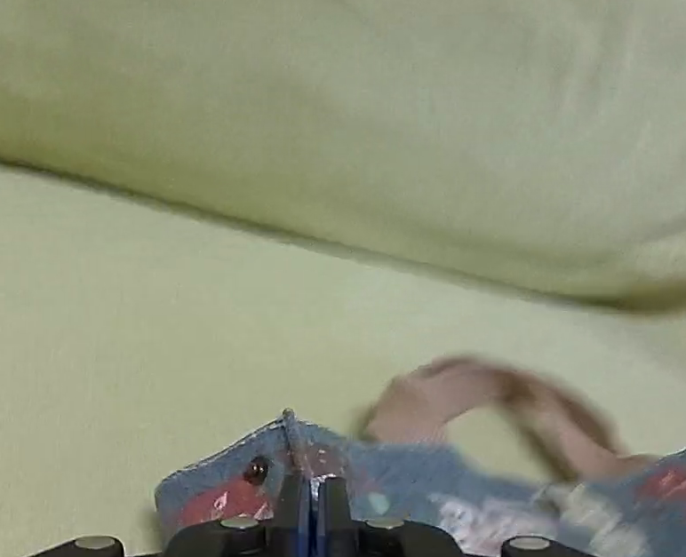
viewer distance to the surface at [552, 5] - 18.2 inches.
measured depth of the surface at [393, 155] - 19.1 inches.
true distance the surface at [487, 115] to the surface at [514, 183] - 2.4 inches.
the surface at [487, 115] camera distance - 19.2 inches.
